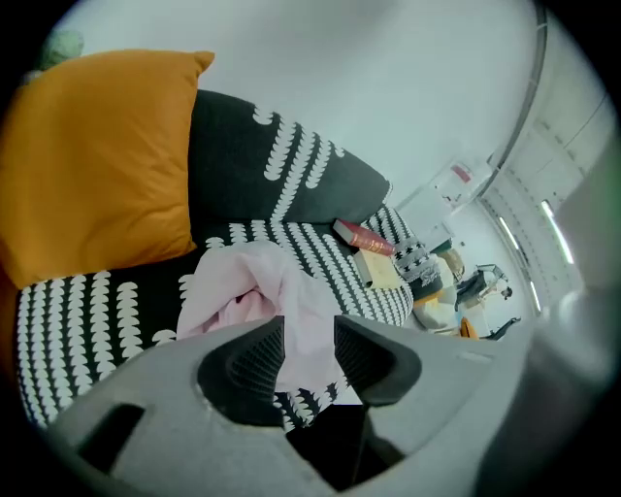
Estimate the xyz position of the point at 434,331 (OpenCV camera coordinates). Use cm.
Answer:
(146.7, 102.0, 129.0)

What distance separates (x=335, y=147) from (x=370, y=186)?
0.977ft

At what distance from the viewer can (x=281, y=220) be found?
51.6 cm

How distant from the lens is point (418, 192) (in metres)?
1.023

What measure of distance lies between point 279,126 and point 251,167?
0.125 metres

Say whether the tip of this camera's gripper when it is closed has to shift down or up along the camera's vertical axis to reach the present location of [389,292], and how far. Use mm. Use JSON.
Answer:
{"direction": "down", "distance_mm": 159}

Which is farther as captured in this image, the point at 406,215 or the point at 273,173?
the point at 406,215

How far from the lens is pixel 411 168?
741 mm

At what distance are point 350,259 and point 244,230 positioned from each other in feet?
1.356

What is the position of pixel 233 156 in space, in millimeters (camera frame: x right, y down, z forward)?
(-178, -206, 284)

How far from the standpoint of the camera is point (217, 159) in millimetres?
268

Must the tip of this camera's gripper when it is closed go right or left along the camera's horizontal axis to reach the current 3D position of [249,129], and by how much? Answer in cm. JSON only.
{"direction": "left", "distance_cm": 14.5}

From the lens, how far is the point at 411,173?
2.576 ft

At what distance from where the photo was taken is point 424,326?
1.354 metres

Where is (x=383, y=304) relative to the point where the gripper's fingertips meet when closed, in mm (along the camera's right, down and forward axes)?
(288, 184, 427)

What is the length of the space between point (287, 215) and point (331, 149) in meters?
0.265

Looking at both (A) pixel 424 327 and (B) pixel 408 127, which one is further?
(A) pixel 424 327

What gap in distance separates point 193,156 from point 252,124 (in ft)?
0.483

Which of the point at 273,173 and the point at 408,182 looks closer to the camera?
the point at 273,173

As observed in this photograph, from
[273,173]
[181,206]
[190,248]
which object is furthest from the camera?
[273,173]

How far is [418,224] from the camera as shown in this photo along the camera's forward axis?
104.5 cm

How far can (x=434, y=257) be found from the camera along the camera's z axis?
2.200 feet

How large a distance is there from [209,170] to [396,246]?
864 millimetres

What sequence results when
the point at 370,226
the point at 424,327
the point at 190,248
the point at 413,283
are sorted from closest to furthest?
the point at 190,248 → the point at 413,283 → the point at 370,226 → the point at 424,327

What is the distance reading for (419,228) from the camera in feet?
3.416

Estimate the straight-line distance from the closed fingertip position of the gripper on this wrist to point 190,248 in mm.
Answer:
338

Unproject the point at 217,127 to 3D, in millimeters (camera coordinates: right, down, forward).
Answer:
(-193, -247, 224)
